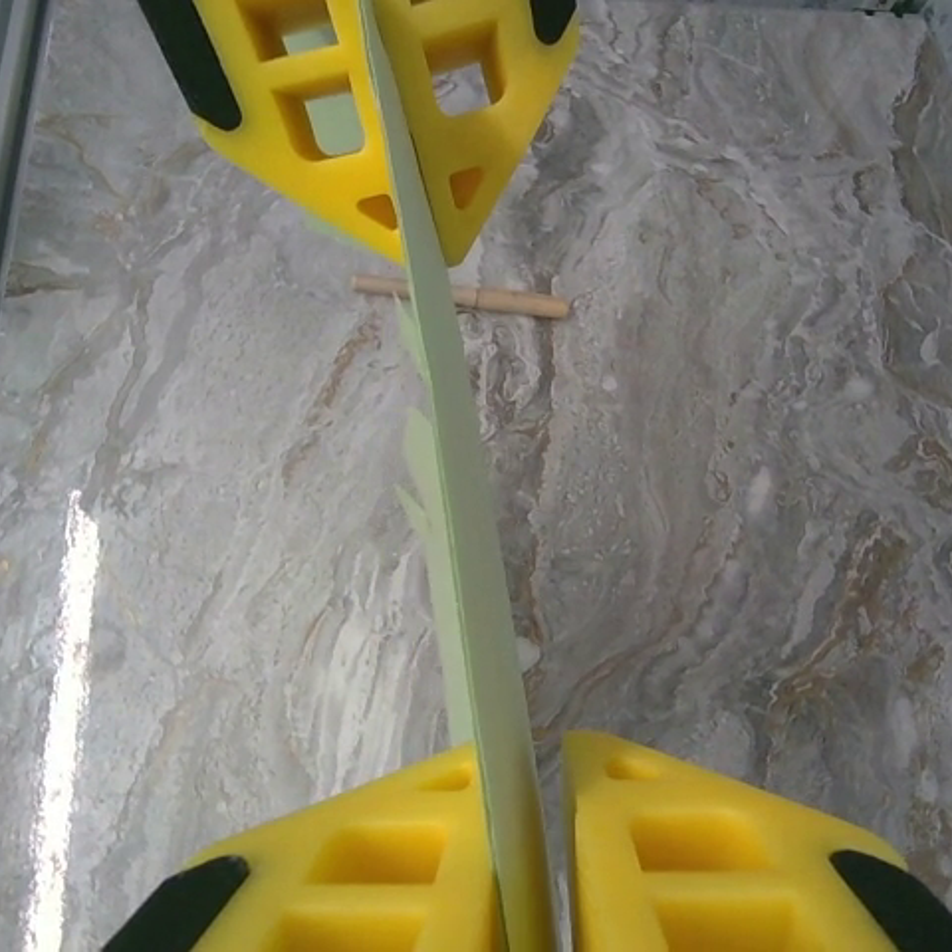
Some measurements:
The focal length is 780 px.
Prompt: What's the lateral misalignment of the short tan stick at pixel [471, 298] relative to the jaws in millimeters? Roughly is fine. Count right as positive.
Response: -37

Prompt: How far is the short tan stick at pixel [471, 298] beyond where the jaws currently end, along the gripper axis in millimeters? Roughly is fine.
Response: 430

